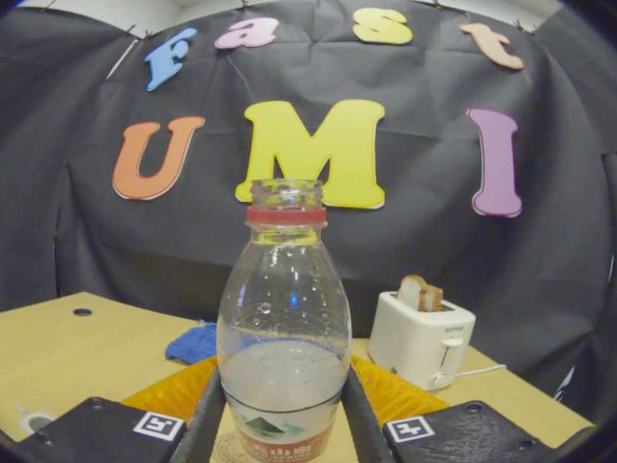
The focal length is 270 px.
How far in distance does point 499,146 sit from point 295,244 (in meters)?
0.632

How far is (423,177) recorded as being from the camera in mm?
544

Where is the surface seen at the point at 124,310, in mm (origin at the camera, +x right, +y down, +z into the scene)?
(-513, 251, 587)

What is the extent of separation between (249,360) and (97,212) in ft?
3.087

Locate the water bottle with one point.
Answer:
[283,324]

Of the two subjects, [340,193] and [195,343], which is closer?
[195,343]

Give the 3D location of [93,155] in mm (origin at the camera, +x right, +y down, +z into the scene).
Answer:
(-813, -342, 733)

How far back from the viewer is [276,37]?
0.679m

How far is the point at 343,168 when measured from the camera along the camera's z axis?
0.586 m

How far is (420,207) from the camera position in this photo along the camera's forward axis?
1.782ft

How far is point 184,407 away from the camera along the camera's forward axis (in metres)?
0.072

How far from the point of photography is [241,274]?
10.0 centimetres

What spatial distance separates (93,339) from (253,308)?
0.565 m

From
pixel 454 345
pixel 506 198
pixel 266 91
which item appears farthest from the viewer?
pixel 266 91

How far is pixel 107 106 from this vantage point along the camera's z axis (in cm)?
75.8

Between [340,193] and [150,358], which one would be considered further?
[340,193]

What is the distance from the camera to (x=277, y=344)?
0.089 m
